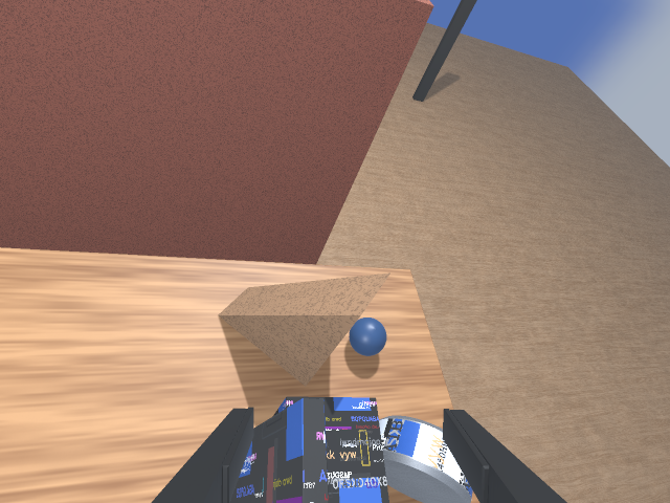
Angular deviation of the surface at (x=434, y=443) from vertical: 77°
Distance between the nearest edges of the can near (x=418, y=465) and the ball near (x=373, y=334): 2.6 inches
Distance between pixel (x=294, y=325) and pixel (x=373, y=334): 4.1 inches
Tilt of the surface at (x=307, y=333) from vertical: 0°
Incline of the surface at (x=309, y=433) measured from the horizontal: 12°
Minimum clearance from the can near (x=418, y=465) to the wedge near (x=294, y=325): 2.6 inches
